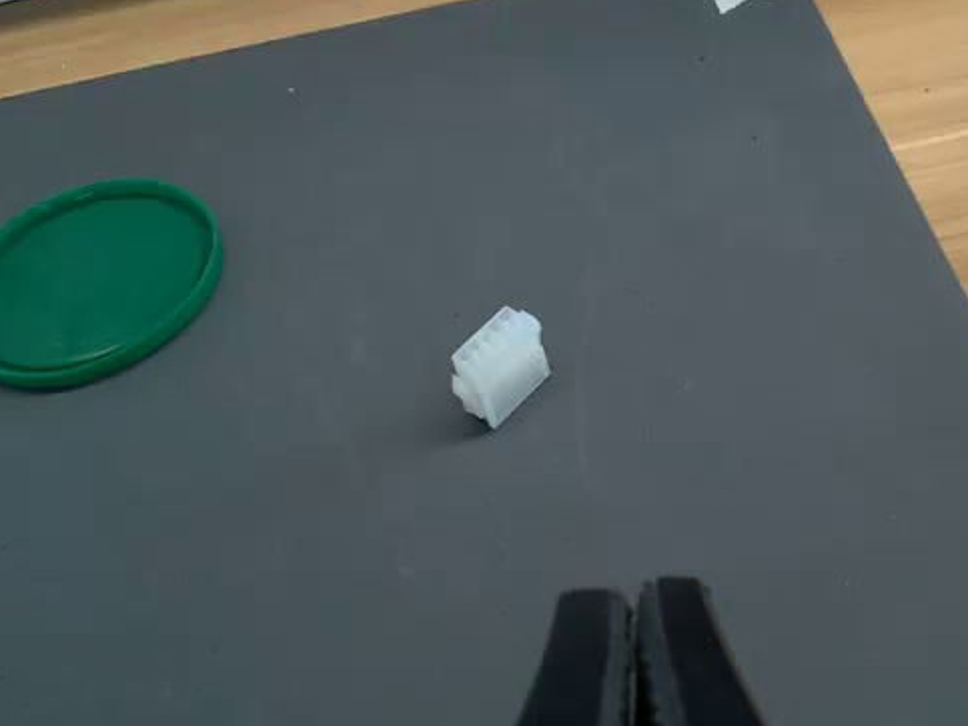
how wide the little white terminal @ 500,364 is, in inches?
~1.2in
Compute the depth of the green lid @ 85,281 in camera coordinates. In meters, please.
~0.397m
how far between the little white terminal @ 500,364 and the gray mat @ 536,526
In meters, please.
~0.045m
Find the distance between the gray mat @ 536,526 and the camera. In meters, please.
~0.318m
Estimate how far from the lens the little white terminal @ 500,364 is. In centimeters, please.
~32.9cm
